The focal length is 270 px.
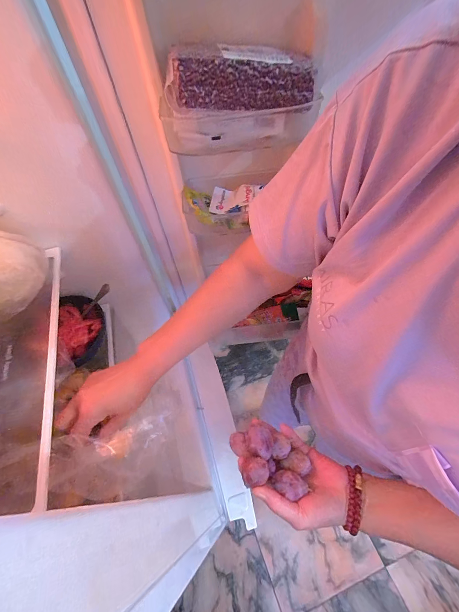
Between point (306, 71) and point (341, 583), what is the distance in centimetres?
140.3

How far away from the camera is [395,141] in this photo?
0.180 meters

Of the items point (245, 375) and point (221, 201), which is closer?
point (221, 201)

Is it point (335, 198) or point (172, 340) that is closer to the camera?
point (335, 198)

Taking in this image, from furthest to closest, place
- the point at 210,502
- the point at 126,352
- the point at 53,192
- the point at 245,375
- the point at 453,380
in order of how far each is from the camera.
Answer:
the point at 245,375 → the point at 126,352 → the point at 210,502 → the point at 53,192 → the point at 453,380

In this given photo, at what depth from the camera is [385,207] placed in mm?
191

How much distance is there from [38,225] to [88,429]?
0.325 m

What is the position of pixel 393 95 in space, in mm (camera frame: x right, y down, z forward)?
(106, -136, 172)

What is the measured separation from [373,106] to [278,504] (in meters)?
0.389

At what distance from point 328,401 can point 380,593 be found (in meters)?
1.089

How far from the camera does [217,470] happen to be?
1.944 ft

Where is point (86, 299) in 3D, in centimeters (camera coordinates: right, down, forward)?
(-28.7, -1.4, 53.7)

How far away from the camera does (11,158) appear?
1.168 ft

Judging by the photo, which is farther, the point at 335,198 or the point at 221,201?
the point at 221,201

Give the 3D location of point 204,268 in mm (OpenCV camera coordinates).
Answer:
(-58, -85, 609)

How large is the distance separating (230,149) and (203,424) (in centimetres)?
58.8

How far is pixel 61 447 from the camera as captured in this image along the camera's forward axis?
1.015 ft

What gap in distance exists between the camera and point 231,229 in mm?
409

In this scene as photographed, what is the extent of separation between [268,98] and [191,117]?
82mm

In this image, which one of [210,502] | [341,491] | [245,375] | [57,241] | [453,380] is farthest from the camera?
[245,375]

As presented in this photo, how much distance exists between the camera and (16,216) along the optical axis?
0.405 meters

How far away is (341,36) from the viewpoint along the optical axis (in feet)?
1.031

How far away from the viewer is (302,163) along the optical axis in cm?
25.3
